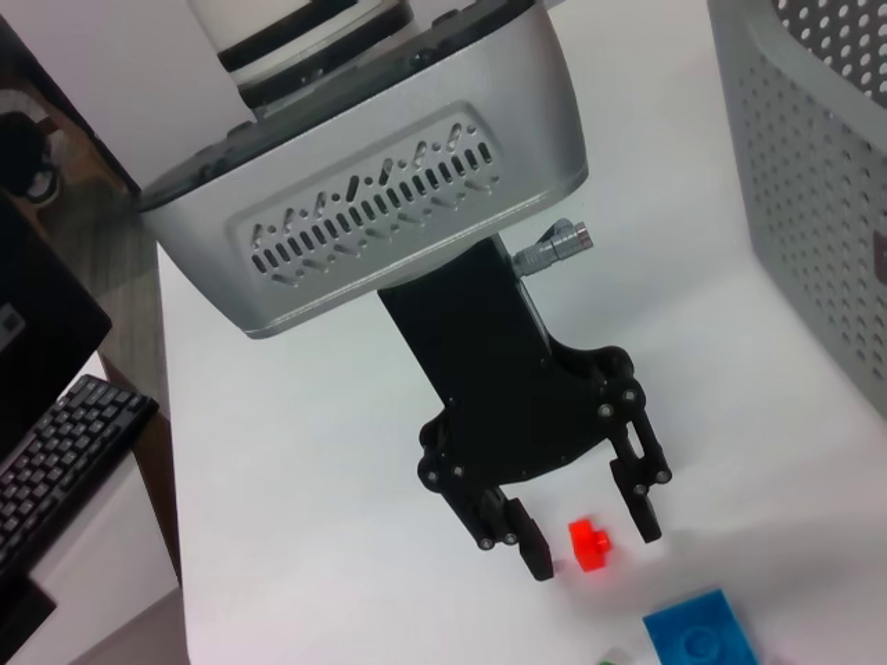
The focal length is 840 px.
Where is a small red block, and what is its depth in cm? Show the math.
Location: (593, 545)
Edges: (583, 518), (600, 568)
Size in the image = √((600 - 583)² + (568 - 518)²) = 53 px
Actual size ≈ 2.1 cm
Distance = focal length × actual size / size in the image = 840 × 2.1 / 53 = 33.3 cm
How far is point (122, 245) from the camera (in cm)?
213.2
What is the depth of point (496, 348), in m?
0.252
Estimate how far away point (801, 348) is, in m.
0.377
